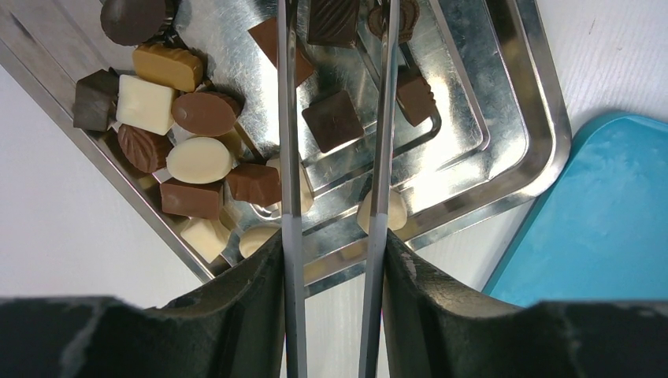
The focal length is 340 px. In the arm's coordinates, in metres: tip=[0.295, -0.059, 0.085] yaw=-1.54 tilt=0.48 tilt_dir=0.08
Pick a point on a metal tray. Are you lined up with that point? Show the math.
Metal tray: pixel (480, 157)
Going straight down, the gripper lands at: (339, 173)
Gap right in the image ~ 0.088 m
Gap up in the image ~ 0.010 m
Image right, in the arm's axes = (cos(yaw), sin(yaw)) = (cos(-1.54), sin(-1.54)) = (0.031, -1.000)
Image up, in the arm's axes = (-sin(yaw), cos(yaw)) = (1.000, 0.031)
Move = gap right * image right + gap up * image up = 0.088 * (0.031, -1.000) + 0.010 * (1.000, 0.031) = (0.013, -0.088) m
Goal = tip + move = (0.295, -0.059) + (0.013, -0.088) = (0.308, -0.147) m
Distance to move = sqrt(0.013**2 + (-0.088)**2) = 0.089 m
Lined up (within 0.02 m)? 0.089 >= 0.02, so no
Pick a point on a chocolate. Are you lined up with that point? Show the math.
Chocolate: pixel (330, 116)
Going straight down, the gripper lands at: (339, 173)
Gap right in the image ~ -0.005 m
Gap up in the image ~ 0.040 m
Image right, in the arm's axes = (cos(yaw), sin(yaw)) = (cos(-1.54), sin(-1.54)) = (0.031, -1.000)
Image up, in the arm's axes = (-sin(yaw), cos(yaw)) = (1.000, 0.031)
Move = gap right * image right + gap up * image up = -0.005 * (0.031, -1.000) + 0.040 * (1.000, 0.031) = (0.040, 0.006) m
Goal = tip + move = (0.295, -0.059) + (0.040, 0.006) = (0.335, -0.053) m
Distance to move = sqrt(0.040**2 + 0.006**2) = 0.040 m
Lined up (within 0.02 m)? 0.040 >= 0.02, so no
